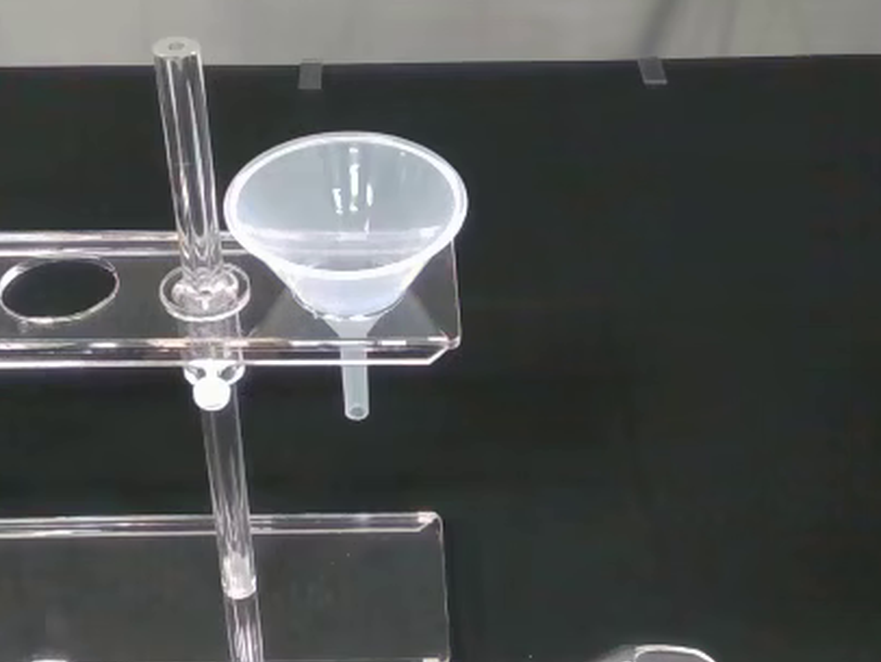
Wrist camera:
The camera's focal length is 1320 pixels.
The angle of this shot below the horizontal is 39 degrees.
